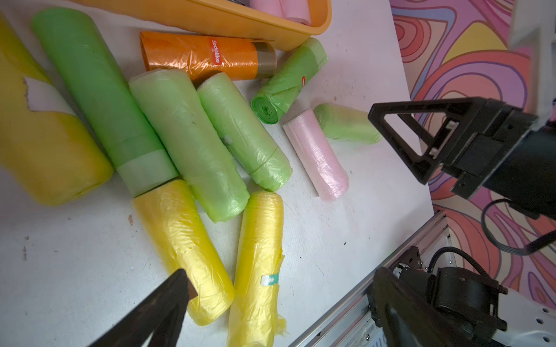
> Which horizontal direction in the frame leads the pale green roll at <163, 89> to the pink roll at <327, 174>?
right
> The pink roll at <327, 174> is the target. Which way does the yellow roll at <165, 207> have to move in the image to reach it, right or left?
right
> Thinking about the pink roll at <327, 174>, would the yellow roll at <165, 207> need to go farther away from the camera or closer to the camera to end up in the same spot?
farther
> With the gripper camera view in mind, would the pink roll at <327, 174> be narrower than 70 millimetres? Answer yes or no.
Yes
